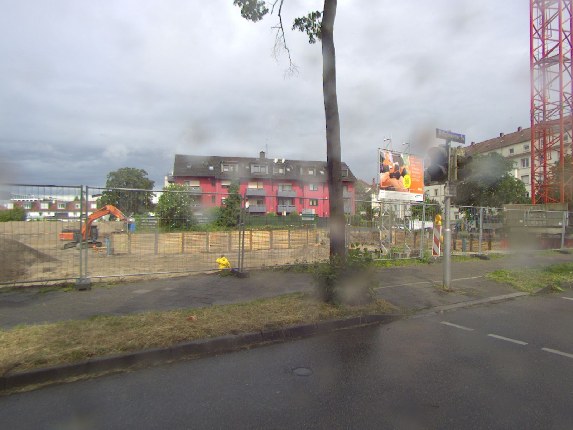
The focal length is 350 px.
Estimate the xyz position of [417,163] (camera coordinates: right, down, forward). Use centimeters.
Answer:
(603, -226, 1631)

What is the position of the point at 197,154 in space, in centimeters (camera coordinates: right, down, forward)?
(-1670, -1082, 6563)

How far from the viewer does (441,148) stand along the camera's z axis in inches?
300

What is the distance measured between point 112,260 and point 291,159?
4559 centimetres

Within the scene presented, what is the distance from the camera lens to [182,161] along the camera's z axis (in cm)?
6227

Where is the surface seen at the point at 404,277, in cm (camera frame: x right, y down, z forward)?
(282, 145, 847)

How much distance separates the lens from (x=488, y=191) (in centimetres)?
4362

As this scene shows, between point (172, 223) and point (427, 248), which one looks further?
point (172, 223)

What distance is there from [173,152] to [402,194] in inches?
2242

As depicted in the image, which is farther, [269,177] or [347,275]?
[269,177]

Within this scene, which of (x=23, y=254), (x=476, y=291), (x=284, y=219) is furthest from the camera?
(x=284, y=219)

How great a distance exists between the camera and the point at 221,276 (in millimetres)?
8372

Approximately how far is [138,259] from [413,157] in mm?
25780

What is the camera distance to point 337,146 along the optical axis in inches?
250

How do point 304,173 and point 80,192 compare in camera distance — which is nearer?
point 80,192

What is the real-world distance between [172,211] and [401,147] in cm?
3356

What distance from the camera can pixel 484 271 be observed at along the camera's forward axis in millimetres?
9852

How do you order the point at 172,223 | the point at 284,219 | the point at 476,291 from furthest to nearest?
the point at 284,219 > the point at 172,223 > the point at 476,291

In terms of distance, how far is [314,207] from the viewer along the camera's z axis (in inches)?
390

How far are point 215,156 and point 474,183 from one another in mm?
43617

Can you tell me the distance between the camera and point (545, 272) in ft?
30.8

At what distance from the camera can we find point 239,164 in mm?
65013

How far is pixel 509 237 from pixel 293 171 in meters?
43.5
